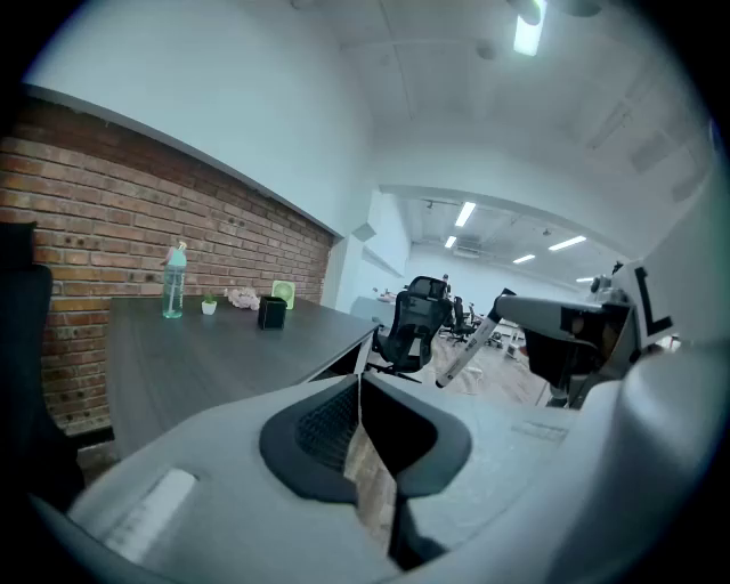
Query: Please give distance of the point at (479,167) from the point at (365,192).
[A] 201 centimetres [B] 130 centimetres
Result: B
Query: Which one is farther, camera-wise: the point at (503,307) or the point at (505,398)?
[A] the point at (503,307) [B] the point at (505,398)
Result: B
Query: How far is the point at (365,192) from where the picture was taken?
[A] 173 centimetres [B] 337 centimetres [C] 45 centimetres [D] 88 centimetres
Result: A
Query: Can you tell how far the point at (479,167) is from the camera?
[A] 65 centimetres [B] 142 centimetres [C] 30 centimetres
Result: B
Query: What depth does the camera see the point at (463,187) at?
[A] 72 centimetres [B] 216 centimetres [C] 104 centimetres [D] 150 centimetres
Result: D
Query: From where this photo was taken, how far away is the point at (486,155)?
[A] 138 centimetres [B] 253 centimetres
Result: A
